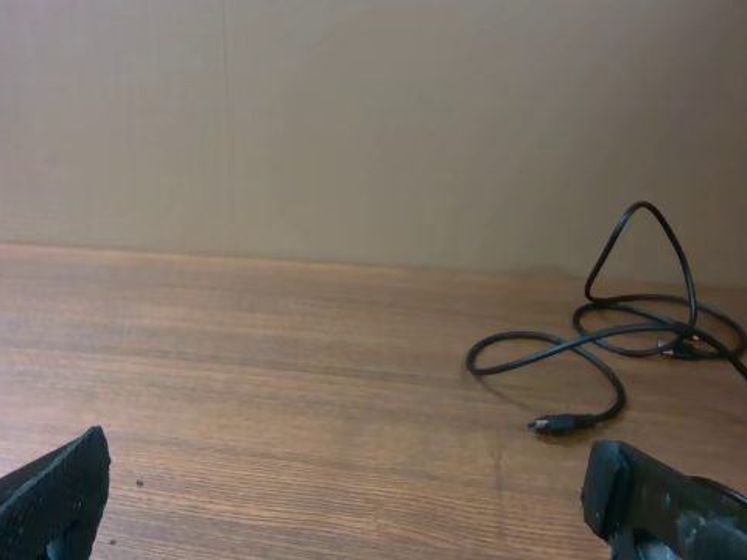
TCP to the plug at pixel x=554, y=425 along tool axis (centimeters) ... 22
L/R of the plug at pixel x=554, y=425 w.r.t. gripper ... right
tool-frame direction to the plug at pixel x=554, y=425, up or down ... down
